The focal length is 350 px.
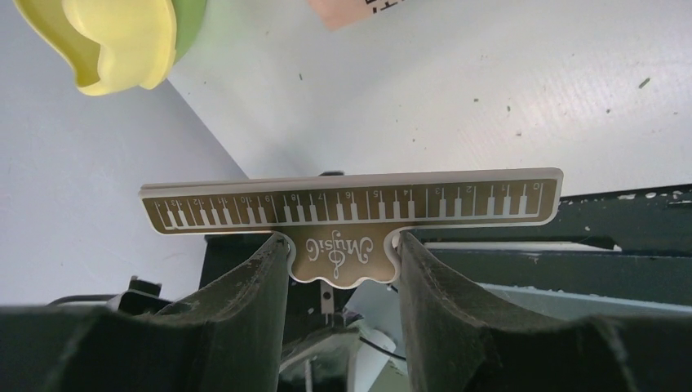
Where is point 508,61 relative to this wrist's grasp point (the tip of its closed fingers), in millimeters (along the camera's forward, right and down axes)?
(113, 122, -118)

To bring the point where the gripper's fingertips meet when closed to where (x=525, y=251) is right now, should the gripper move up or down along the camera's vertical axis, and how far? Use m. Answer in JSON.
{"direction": "down", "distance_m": 0.043}

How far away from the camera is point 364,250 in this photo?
13.1cm

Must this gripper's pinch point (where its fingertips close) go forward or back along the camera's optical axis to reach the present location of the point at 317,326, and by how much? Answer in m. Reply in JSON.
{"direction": "forward", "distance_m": 0.084}

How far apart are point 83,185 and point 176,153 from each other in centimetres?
17.4

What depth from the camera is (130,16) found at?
0.35 m

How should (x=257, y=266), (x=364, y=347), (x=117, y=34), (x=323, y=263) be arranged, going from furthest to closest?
(x=364, y=347)
(x=117, y=34)
(x=323, y=263)
(x=257, y=266)

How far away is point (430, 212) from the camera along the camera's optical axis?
0.12m

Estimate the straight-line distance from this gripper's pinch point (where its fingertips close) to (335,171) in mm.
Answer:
341

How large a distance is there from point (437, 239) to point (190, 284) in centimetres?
54.1

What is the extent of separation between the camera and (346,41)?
0.35 meters

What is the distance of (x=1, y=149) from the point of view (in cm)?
58.7

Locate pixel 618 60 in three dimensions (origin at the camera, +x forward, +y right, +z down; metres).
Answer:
(0.220, 0.171, -0.086)

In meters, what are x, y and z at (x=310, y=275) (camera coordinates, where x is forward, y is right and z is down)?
(0.136, -0.015, 0.031)

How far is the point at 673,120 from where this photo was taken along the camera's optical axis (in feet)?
0.73

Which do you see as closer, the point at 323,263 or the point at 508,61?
the point at 323,263

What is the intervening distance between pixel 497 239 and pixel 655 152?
180 mm

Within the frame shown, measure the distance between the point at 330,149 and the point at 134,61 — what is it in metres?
0.26

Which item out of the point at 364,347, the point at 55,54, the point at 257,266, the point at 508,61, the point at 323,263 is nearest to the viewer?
the point at 257,266

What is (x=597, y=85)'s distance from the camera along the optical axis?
236 millimetres

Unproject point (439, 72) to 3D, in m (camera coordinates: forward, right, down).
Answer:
(0.306, 0.079, -0.108)

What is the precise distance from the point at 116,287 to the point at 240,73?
47.6 cm

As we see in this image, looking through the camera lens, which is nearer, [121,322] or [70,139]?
[121,322]

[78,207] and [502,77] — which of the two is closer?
[502,77]

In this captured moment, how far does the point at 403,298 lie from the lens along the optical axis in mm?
126

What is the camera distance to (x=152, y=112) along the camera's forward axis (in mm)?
722

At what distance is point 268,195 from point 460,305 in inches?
2.99
